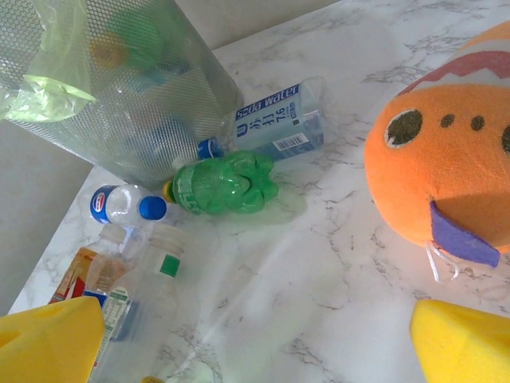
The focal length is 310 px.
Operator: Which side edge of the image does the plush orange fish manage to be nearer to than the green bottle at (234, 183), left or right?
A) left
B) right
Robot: B
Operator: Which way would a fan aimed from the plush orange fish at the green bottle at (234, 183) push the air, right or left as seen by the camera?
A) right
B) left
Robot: B
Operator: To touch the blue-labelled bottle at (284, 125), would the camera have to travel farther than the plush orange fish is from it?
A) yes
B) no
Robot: A
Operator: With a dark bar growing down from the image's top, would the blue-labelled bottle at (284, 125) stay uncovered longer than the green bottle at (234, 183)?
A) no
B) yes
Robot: A
